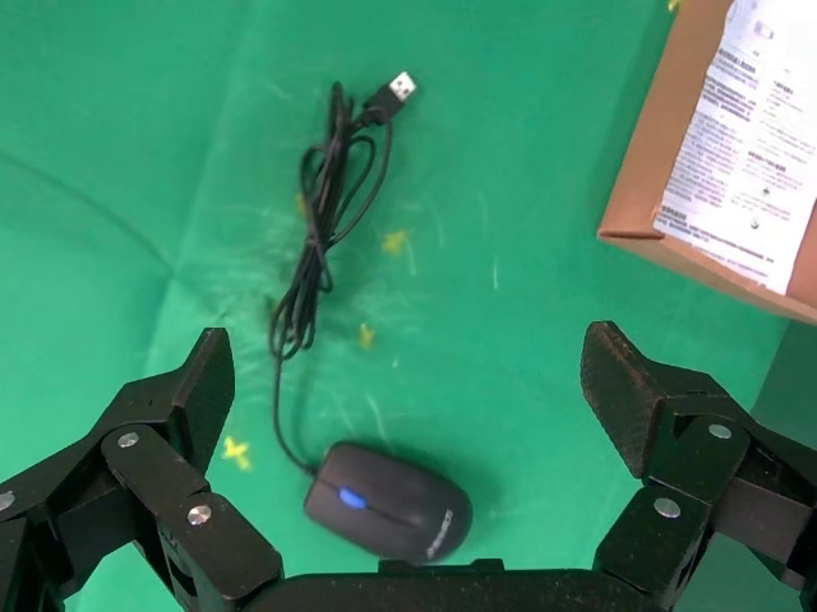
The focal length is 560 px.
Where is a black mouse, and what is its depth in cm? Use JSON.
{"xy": [388, 504], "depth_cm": 33.1}
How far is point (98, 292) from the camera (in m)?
0.286
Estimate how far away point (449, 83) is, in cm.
31.4
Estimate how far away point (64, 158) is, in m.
0.272
